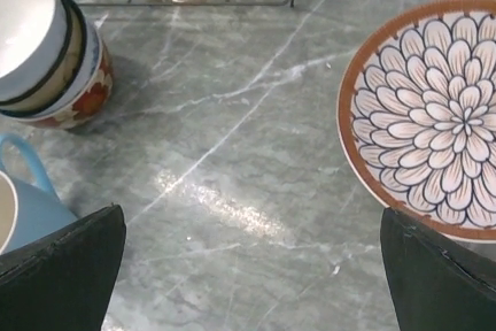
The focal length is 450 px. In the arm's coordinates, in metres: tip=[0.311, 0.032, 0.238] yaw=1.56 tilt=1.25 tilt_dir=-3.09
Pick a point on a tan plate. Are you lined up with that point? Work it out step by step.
Tan plate: pixel (480, 113)
Spot straight below the gripper: (319, 288)
Error right in the image ≈ 0.141 m
Error up in the image ≈ 0.137 m
Image right, in the arm's axes = (cos(yaw), sin(yaw)) = (cos(1.56), sin(1.56)) = (0.011, 1.000)
Image up, in the arm's axes = (-sin(yaw), cos(yaw)) = (-1.000, 0.011)
Move = error right * image right + error up * image up = 0.141 * (0.011, 1.000) + 0.137 * (-1.000, 0.011) = (-0.135, 0.143) m
New position = tip + move = (0.311, 0.032) + (-0.135, 0.143) = (0.176, 0.175) m
Distance to move = sqrt((-0.135)^2 + 0.143^2) = 0.197 m
Lined up (within 0.02 m)? 0.197 >= 0.02, so no
